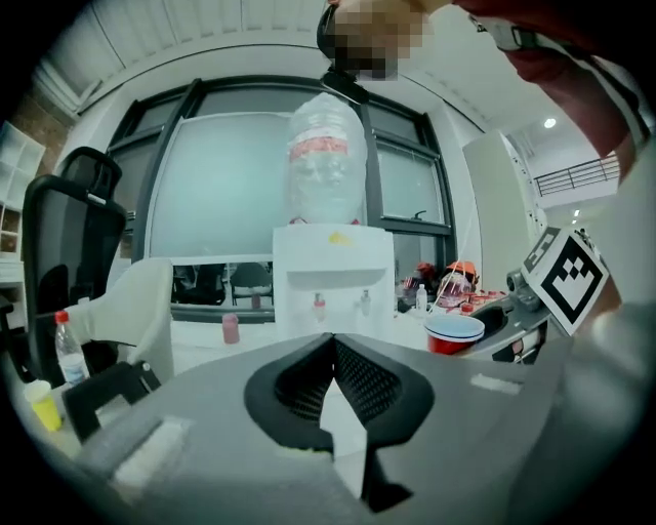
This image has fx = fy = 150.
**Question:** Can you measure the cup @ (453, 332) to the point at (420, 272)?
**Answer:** around 157.1 cm

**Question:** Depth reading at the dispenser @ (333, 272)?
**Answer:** around 34.0 cm

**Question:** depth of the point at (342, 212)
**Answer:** around 41.7 cm

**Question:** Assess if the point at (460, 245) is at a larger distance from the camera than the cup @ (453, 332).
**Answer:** yes

